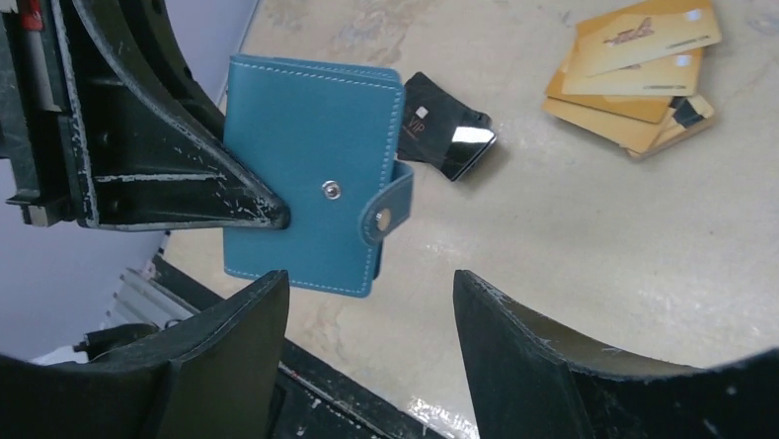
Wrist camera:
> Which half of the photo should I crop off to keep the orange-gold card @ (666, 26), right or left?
left
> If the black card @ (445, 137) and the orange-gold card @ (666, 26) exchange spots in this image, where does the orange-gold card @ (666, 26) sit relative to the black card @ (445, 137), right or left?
left
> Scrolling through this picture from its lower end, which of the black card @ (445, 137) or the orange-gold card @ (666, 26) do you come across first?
the black card
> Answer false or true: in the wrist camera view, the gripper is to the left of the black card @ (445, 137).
true
